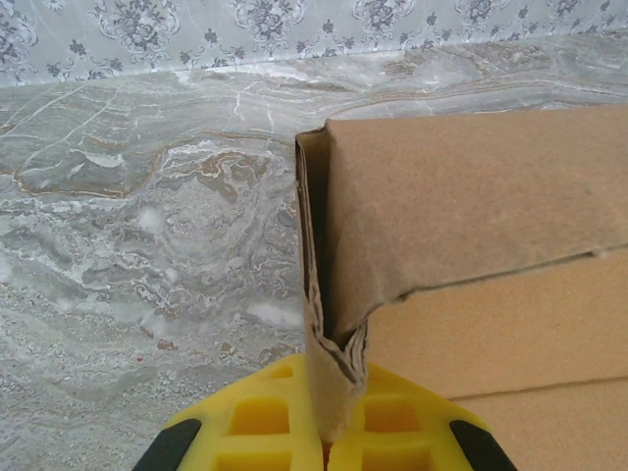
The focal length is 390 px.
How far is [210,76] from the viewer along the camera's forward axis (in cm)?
35.2

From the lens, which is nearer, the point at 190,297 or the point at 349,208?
the point at 349,208

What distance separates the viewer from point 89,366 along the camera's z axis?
0.208 meters

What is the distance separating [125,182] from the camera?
27.9cm

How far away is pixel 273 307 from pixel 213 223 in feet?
0.247

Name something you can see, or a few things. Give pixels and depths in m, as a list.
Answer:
- paper box (471, 196): 0.080 m

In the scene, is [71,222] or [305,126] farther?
[305,126]

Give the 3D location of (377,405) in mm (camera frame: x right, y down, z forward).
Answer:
(11, 31, 70)

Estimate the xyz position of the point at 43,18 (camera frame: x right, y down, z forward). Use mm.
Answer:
(-225, -178, 311)

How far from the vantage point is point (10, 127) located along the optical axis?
300 millimetres

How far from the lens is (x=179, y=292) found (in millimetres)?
235

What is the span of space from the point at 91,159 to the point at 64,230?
0.064m

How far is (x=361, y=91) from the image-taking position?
356 mm

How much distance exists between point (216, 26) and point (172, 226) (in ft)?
0.688

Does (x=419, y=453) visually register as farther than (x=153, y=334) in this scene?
No

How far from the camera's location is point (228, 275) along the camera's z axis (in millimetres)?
245

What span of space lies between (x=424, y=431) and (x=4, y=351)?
24.3 cm

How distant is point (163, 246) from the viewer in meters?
0.252
